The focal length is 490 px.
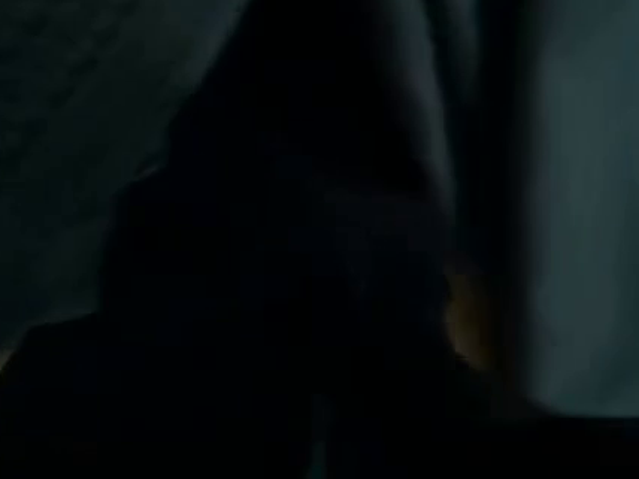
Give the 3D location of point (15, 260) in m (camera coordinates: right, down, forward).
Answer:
(-0.051, 0.004, 0.078)

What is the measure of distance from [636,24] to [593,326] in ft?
0.22

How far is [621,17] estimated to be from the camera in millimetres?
105

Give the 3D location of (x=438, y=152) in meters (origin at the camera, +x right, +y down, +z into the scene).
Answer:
(0.025, -0.018, 0.104)

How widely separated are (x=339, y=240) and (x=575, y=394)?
6.4 centimetres

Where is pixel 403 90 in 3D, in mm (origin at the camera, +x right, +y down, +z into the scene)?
(17, -31, 100)

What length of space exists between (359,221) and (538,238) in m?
0.04

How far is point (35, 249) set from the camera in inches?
3.12

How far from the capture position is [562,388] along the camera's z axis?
110 millimetres

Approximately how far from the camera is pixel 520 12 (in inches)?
3.96

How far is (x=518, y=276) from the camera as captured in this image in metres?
0.11

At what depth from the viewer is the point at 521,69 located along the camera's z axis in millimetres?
101

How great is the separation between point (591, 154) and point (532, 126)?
16 millimetres

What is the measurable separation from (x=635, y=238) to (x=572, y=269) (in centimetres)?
1.8

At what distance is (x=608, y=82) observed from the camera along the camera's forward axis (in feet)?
0.35

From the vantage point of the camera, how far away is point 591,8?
0.10m

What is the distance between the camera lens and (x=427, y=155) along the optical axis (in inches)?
4.09
